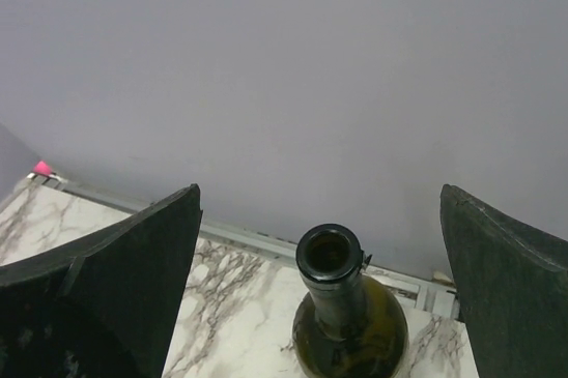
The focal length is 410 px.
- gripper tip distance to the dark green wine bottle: 95 millimeters
